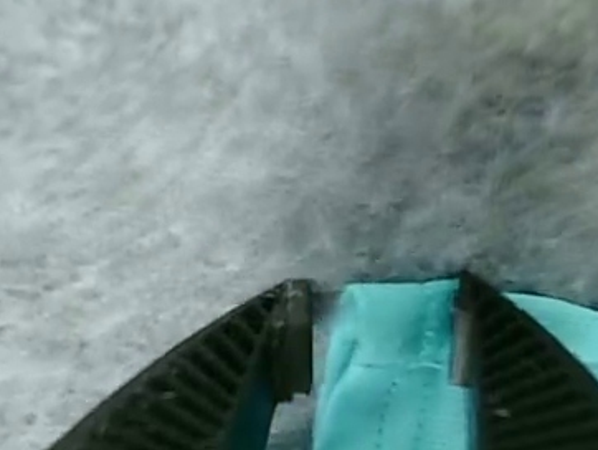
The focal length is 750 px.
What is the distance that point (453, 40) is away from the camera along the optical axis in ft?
0.312

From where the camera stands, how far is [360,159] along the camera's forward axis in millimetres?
106

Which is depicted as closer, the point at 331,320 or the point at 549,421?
the point at 549,421

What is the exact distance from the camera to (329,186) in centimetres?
10.9

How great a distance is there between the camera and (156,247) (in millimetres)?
116

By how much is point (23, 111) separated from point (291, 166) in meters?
0.037

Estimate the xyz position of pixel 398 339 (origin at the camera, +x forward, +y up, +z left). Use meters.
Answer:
(0.122, -0.018, -0.016)

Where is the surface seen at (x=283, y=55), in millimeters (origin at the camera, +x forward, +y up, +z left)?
(97, 22, 2)

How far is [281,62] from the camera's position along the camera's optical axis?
97 mm

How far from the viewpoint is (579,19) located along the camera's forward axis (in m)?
0.093

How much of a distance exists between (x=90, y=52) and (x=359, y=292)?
0.176 feet

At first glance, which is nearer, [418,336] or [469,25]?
[469,25]

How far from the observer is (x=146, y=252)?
0.117 meters

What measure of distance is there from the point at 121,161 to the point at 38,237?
0.064 feet

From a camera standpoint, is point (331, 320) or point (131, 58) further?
point (331, 320)

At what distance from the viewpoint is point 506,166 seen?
10.7 centimetres

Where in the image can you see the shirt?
(384,439)
